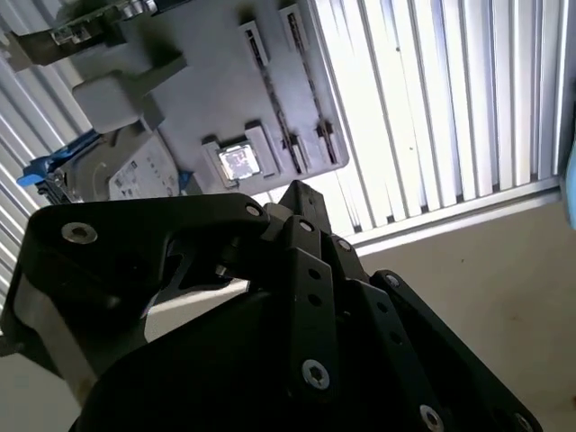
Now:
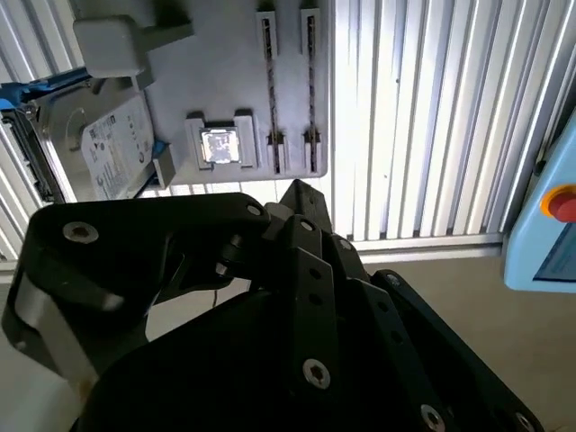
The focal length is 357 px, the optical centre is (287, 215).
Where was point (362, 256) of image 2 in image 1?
[408, 235]
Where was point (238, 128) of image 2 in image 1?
[251, 140]
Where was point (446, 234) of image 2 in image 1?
[493, 191]
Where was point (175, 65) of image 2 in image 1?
[178, 98]
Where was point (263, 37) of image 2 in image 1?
[250, 48]
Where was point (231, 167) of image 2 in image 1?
[255, 179]
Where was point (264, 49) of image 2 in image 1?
[253, 58]
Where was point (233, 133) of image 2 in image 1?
[248, 147]
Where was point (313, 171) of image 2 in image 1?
[334, 163]
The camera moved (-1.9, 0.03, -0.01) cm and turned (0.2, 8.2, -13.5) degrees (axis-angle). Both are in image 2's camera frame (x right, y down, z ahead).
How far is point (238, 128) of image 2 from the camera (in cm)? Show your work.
Match in image 1: (251, 140)
Lens distortion: small
With the camera's turn undone = (251, 140) rotated by (-0.2, -8.2, 13.5) degrees = (218, 127)
Shift in x = 218 − 238 = -20 px
Pixels from centre = 218 − 287 = -69 px
Depth = (focal length × move right − pixels from centre × move ahead) / shift = (357 × (-1.9) − (-69) × (-0.01)) / (-20) = (-678.3 − 0.69) / (-20) = -678.99 / (-20) = 33.9 cm
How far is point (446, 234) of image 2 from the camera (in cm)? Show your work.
Match in image 1: (493, 191)
Lens distortion: small
With the camera's turn undone = (493, 191) rotated by (-0.2, -8.2, 13.5) degrees = (430, 234)
Shift in x = 430 − 446 = -16 px
Pixels from centre = 430 − 287 = 143 px
Depth = (focal length × move right − pixels from centre × move ahead) / shift = (357 × (-1.9) − 143 × (-0.01)) / (-16) = (-678.3 − (-1.43)) / (-16) = -676.87 / (-16) = 42.3 cm
